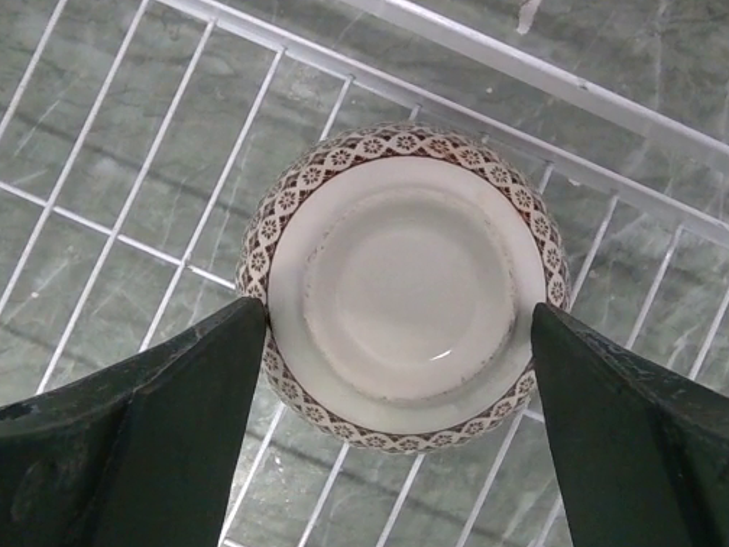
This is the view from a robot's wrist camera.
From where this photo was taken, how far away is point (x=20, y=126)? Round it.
Point (x=20, y=126) sits about 0.25 m away.
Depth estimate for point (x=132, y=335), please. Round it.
Its depth is about 0.25 m.
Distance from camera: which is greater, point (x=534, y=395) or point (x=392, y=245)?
It would be point (x=534, y=395).
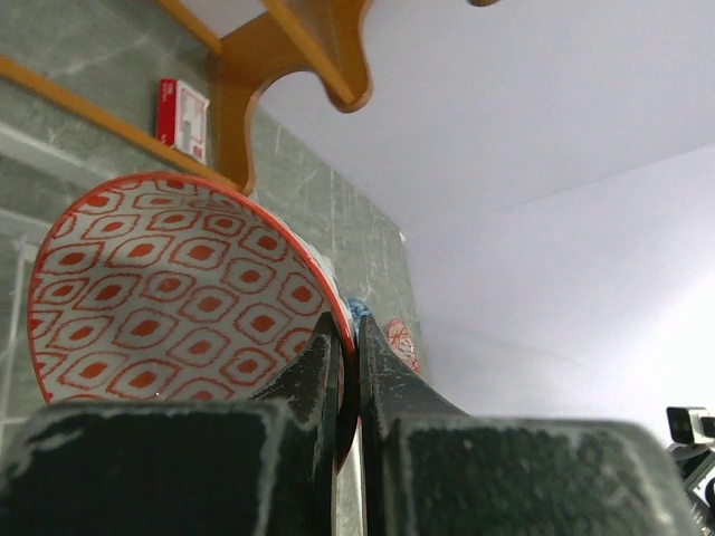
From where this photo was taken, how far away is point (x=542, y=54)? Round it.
Point (x=542, y=54) sits about 0.55 m away.
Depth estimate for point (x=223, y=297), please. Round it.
Its depth is about 0.18 m.
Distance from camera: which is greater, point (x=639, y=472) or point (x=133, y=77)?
It would be point (x=133, y=77).
